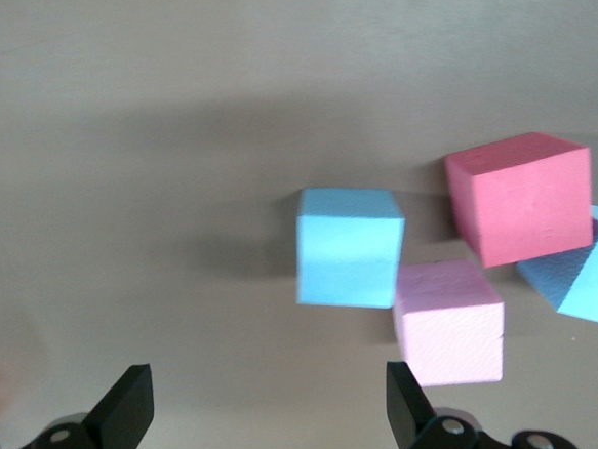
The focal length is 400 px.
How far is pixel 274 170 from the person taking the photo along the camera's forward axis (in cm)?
28.0

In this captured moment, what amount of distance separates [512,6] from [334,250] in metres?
0.177

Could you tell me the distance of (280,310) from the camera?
32.3 centimetres

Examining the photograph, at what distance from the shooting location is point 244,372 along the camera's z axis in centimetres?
35.0

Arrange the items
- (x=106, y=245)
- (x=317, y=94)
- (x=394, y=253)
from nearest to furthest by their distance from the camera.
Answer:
(x=394, y=253), (x=317, y=94), (x=106, y=245)

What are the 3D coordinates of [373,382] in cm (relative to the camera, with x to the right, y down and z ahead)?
(6.5, 13.7, 34.3)

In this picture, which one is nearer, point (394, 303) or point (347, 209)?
point (347, 209)

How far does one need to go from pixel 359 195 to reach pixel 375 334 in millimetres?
126

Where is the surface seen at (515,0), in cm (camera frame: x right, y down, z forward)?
(12.6, -13.1, 23.1)

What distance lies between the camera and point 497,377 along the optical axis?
258 mm

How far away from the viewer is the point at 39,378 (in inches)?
14.69

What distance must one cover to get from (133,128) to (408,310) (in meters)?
0.223

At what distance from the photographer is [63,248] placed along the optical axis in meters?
0.317

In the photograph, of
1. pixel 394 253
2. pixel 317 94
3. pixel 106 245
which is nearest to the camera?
pixel 394 253

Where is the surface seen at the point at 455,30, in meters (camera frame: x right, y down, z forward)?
(0.095, -0.117, 0.239)

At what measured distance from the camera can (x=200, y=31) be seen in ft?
0.819

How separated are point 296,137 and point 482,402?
276mm

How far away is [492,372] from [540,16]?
0.724ft

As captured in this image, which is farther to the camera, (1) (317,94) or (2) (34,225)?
(2) (34,225)

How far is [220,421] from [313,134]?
28.3 centimetres

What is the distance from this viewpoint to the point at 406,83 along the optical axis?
0.252m

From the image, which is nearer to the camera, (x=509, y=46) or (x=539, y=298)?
(x=509, y=46)

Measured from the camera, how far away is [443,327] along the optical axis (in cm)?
24.7
